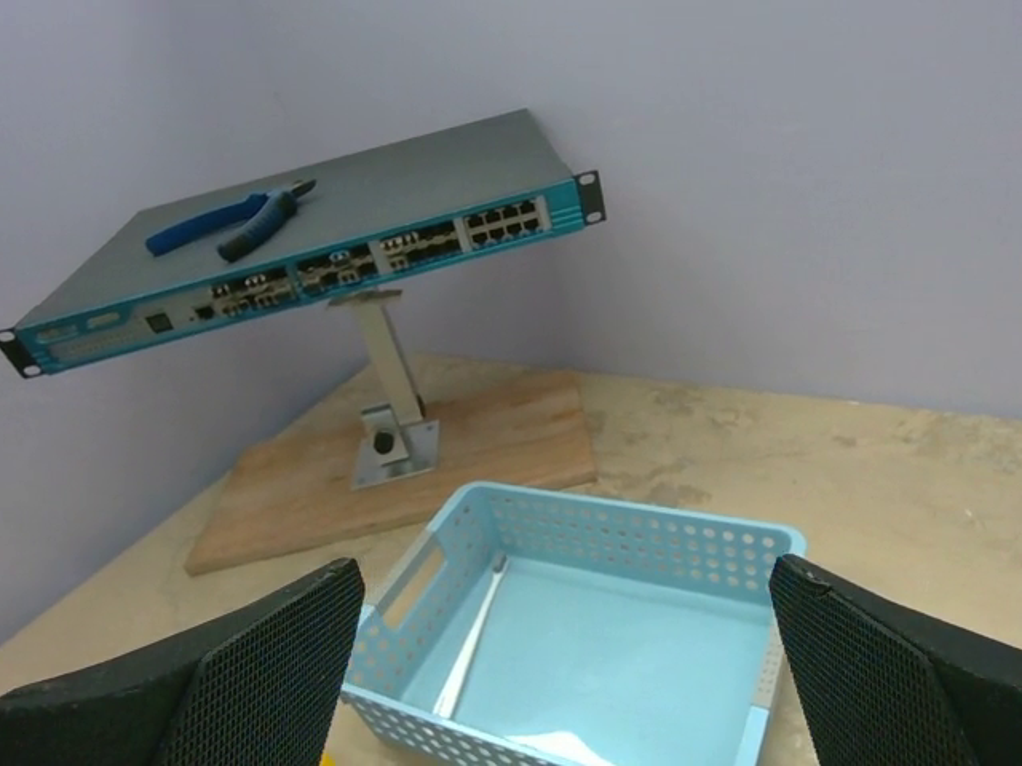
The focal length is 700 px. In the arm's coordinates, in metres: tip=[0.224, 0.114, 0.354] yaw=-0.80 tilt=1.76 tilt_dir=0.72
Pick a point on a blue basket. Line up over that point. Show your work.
Blue basket: pixel (623, 677)
Going straight down, the gripper lands: below the picture
Error right in the picture ~ -0.033 m
Error up in the picture ~ 0.224 m
Picture right, in the arm's axes = (cos(yaw), sin(yaw)) = (cos(-0.80), sin(-0.80)) = (0.697, -0.717)
Picture up, in the arm's axes = (-sin(yaw), cos(yaw)) = (0.717, 0.697)
Move = error right * picture right + error up * picture up = -0.033 * (0.697, -0.717) + 0.224 * (0.717, 0.697) = (0.138, 0.180) m
New position = tip + move = (0.224, 0.114) + (0.138, 0.180) = (0.362, 0.294) m
Distance to move = sqrt(0.138**2 + 0.180**2) = 0.227 m
Lined up already (within 0.02 m)? 0.227 >= 0.02, so no
